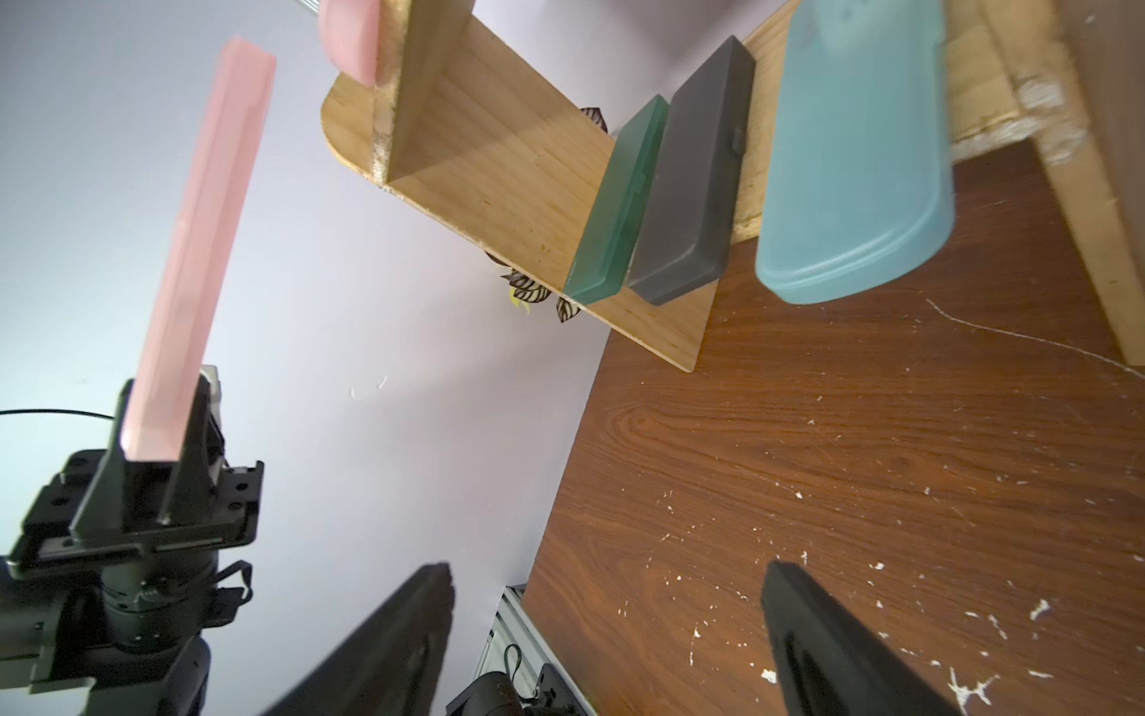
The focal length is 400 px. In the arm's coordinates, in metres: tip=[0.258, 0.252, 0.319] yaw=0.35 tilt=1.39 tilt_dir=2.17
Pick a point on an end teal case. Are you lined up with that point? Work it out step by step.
End teal case: at (860, 180)
Where the gripper would land if lowered straight down: (1050, 714)
Error right in the picture ~ 0.093 m (as if seen from straight overhead; perspective puts the point's pixel left of the landing spot)
Error up in the picture ~ 0.135 m
Picture right, in the arm's axes = (cos(yaw), sin(yaw)) = (cos(0.35), sin(0.35)) = (0.939, 0.343)
Picture up, in the arm's axes = (-sin(yaw), cos(yaw)) = (-0.343, 0.939)
Move = error right * picture right + error up * picture up = 0.093 * (0.939, 0.343) + 0.135 * (-0.343, 0.939) = (0.041, 0.159) m
New position = tip + move = (0.258, 0.252) + (0.041, 0.159) = (0.299, 0.411) m
Length of the move = sqrt(0.041**2 + 0.159**2) = 0.164 m
Lined up (within 0.02 m)? 0.164 >= 0.02, so no
